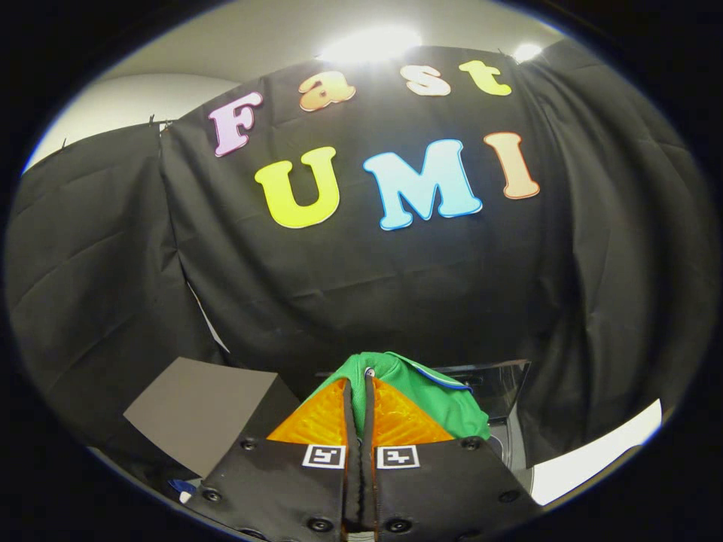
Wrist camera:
the dark glossy washing machine lid located at (491, 384) z distance from camera (meters):
0.332
nearest pick (point (304, 285), point (490, 221)):
point (490, 221)
point (495, 360) to the dark glossy washing machine lid located at (491, 384) straight line (meters):
0.772
